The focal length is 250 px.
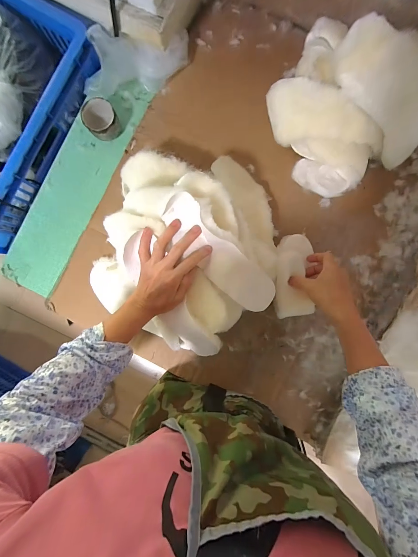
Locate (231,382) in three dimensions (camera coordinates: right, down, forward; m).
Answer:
(0.046, 0.209, 0.499)

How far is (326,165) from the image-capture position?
0.462 m

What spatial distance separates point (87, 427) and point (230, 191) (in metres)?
1.256

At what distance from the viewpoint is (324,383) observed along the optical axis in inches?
19.07

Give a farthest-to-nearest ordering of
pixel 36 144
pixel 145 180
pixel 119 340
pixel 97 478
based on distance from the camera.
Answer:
pixel 36 144
pixel 145 180
pixel 119 340
pixel 97 478

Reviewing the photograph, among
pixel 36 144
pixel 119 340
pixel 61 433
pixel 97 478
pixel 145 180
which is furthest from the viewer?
pixel 36 144

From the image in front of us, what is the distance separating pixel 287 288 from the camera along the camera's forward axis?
0.455 m

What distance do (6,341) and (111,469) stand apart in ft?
4.757

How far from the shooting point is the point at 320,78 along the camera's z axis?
412 mm

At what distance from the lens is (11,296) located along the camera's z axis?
4.141ft

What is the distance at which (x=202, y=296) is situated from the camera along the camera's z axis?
39.8 centimetres

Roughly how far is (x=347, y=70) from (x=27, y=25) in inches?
23.38

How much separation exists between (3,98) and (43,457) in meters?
0.594

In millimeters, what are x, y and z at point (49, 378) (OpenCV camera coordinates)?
(-199, 125, 310)

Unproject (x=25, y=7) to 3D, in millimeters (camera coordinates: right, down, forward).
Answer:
(-346, -511, 468)

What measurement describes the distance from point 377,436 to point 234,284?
0.265 metres

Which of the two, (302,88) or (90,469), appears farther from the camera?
(302,88)

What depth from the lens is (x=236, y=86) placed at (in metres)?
0.518

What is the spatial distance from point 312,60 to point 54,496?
0.625m

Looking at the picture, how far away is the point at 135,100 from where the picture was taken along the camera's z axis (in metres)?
0.514

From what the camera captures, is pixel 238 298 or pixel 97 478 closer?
pixel 97 478

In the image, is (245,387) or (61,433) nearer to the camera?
(61,433)

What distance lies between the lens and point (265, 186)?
0.491 m
